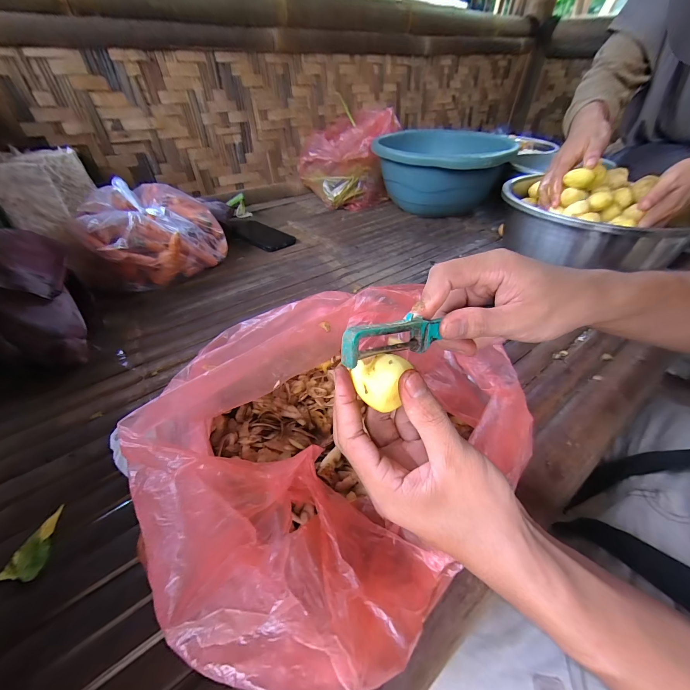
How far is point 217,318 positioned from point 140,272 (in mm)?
168

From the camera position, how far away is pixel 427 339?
197 mm

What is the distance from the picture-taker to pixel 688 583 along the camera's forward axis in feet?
0.827

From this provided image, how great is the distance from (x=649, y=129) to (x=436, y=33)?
0.653m

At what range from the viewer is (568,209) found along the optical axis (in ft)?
1.632

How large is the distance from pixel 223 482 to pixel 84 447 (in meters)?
0.272

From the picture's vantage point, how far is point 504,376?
0.302 metres

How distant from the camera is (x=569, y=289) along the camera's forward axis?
19.8 centimetres

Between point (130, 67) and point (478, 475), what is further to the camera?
point (130, 67)

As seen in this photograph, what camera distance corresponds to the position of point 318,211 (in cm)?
82.6

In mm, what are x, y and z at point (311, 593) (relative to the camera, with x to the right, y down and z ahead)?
(-18, 134, 161)

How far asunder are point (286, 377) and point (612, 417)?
0.374 m

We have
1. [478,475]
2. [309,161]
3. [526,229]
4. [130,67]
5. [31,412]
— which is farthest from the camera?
[309,161]

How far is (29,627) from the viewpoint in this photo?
216 mm

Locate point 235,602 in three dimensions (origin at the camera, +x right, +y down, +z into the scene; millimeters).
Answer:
(-47, 110, 127)

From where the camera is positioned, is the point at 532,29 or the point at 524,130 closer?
the point at 532,29

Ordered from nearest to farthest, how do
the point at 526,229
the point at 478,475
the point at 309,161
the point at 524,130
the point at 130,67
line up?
the point at 478,475 → the point at 526,229 → the point at 130,67 → the point at 309,161 → the point at 524,130

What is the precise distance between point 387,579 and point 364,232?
26.53 inches

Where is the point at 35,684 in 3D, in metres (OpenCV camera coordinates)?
(-0.203, 0.223, 0.195)

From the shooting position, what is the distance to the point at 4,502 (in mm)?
275

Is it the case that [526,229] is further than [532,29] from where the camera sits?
No

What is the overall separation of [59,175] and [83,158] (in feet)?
0.394

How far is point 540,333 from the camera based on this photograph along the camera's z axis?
20.3cm
